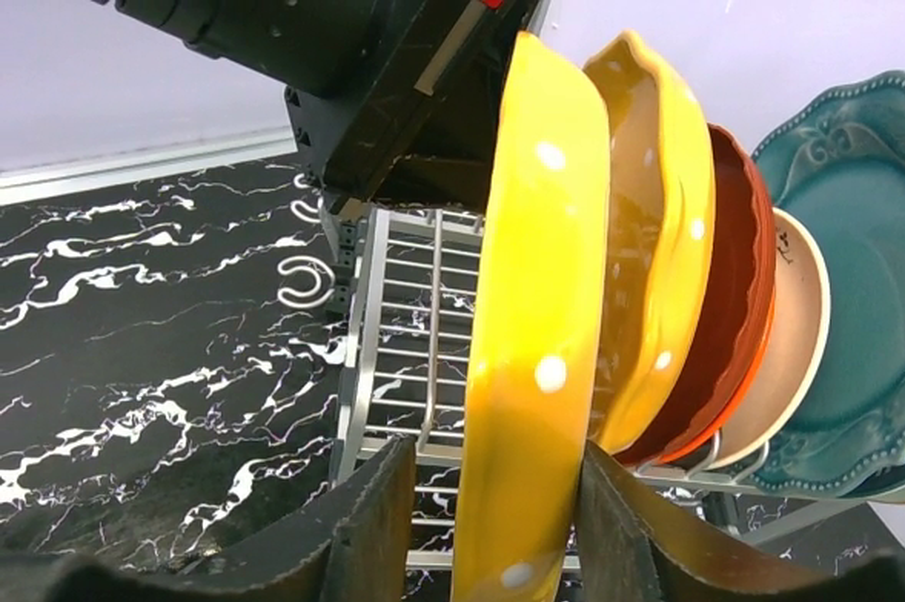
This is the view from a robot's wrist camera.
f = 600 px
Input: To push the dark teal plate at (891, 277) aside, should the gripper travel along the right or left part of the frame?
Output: Right
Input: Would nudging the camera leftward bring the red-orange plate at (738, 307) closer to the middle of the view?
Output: No
